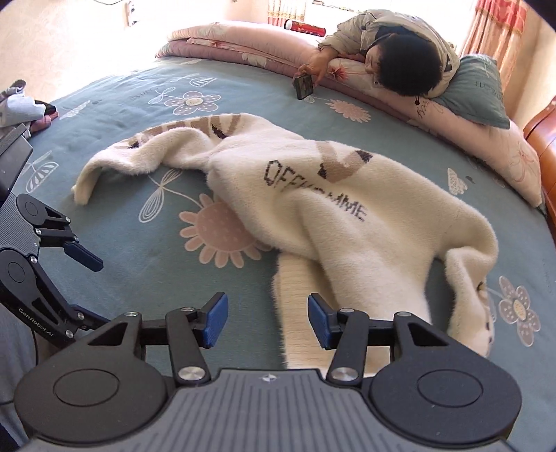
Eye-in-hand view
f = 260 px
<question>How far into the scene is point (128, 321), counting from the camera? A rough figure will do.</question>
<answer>approximately 8 centimeters</answer>
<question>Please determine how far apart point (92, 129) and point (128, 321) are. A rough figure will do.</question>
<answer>approximately 69 centimeters</answer>
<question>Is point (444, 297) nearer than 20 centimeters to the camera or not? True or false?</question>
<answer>false</answer>
